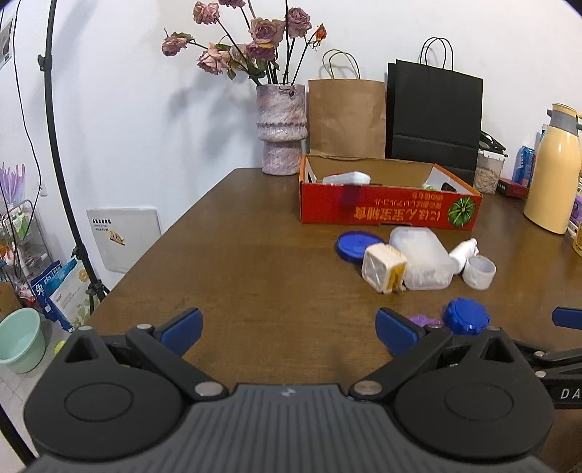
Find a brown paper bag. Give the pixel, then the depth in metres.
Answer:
(346, 116), 0.654 metres

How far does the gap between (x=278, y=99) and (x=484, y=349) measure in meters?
0.660

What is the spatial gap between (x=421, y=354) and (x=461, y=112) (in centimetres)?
72.8

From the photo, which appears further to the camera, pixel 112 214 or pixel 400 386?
pixel 112 214

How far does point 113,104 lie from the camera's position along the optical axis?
0.754 metres

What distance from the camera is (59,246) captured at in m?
1.159

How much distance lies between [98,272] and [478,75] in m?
1.853

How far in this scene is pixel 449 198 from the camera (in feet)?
1.327

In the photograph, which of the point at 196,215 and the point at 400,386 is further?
the point at 196,215

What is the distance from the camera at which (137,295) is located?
11.50 inches

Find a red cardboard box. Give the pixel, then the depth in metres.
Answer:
(389,207), 0.424 metres

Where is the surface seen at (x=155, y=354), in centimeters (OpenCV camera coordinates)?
(-4.2, 3.5, 7.2)

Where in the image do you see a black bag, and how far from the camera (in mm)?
(434, 116), 571 mm

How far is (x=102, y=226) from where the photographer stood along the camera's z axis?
1.018 meters

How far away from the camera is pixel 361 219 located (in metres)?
0.441

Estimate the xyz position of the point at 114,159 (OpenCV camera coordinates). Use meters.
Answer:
(-0.688, -0.324, 0.866)

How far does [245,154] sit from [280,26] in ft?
1.393

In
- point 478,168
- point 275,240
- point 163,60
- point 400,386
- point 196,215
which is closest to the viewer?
point 400,386

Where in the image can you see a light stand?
[54,145]

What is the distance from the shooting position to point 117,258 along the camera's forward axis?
1.094 m

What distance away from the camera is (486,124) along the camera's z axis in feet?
2.087

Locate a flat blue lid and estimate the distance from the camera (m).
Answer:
(357, 244), 0.366 m

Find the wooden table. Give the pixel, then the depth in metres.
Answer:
[255,261], 0.358 metres
